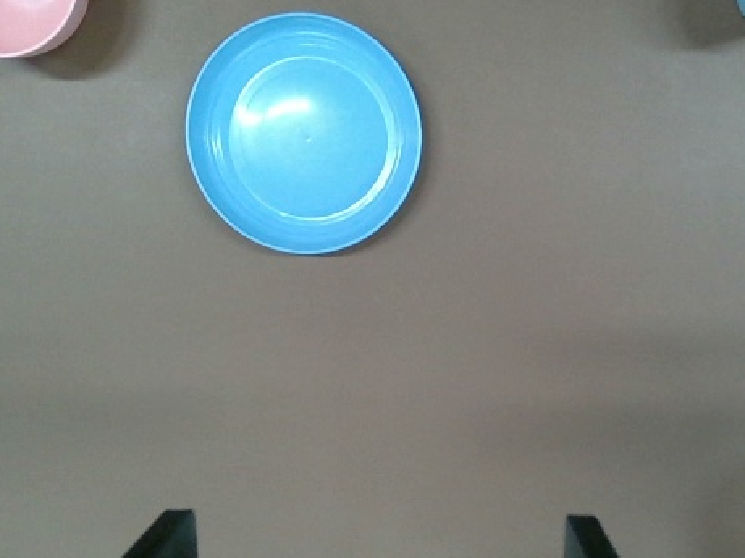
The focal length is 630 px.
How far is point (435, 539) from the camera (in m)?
0.62
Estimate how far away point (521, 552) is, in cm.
62.3
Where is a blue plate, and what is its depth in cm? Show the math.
Location: (303, 112)
Opposite edges: (303, 13), (303, 253)
Apparent span = 253 − 13 = 240 px
True span ≈ 20.0 cm
Distance from the camera = focal length × true span ÷ apparent span = 630 × 20.0 ÷ 240 = 52.5 cm
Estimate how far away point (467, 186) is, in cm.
56.0
